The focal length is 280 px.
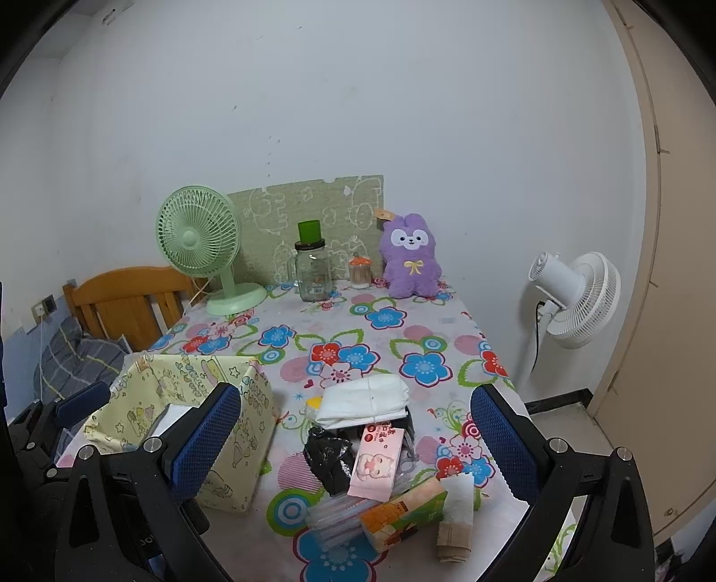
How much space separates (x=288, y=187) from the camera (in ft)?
2.23

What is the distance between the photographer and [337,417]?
9.71 inches

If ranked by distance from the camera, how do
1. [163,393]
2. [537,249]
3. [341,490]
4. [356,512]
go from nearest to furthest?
[356,512] < [341,490] < [163,393] < [537,249]

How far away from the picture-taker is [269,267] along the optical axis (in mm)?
780

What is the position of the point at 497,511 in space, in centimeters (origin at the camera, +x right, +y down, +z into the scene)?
(13.9, 20.1, 18.7)

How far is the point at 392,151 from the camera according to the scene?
2.072 ft

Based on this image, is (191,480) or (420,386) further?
(420,386)

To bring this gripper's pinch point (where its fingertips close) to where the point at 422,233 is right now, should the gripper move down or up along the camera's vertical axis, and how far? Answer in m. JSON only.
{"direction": "up", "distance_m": 0.217}

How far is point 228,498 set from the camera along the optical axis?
0.18m

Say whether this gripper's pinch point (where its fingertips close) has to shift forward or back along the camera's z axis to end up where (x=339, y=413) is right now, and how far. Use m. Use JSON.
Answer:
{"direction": "forward", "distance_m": 0.118}

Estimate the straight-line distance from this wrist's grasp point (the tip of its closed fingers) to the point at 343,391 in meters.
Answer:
0.16

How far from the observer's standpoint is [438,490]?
0.18 m

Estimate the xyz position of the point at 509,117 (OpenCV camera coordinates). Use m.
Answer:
(0.437, -0.538, 0.553)

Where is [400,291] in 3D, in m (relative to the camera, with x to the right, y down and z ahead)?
(0.103, -0.036, 0.632)

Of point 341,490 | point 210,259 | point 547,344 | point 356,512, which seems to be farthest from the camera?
point 547,344

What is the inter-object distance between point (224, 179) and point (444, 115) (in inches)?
24.95

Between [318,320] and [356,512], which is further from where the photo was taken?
[318,320]

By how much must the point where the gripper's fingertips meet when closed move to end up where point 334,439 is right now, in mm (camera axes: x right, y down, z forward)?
(-23, 101, 134)

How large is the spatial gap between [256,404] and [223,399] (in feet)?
0.66

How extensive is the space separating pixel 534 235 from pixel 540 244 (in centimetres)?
3.9

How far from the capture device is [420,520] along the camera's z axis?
0.582ft

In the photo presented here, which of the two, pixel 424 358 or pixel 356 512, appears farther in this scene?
pixel 424 358

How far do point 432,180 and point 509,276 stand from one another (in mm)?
383

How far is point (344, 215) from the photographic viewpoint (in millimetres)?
713

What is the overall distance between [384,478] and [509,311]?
0.78m

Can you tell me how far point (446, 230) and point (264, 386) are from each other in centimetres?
62.7

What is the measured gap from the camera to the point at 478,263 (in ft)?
2.47
